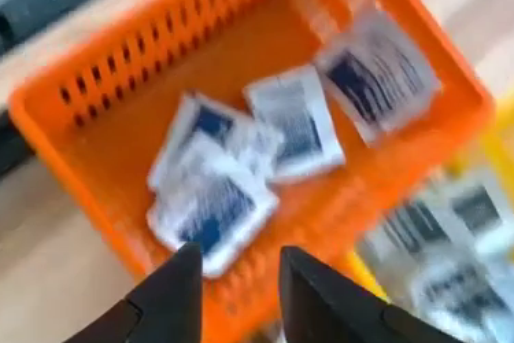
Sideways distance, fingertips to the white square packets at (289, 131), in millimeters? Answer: Right 31 millimeters.
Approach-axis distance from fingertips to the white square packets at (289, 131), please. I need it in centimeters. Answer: 11.4 centimeters.
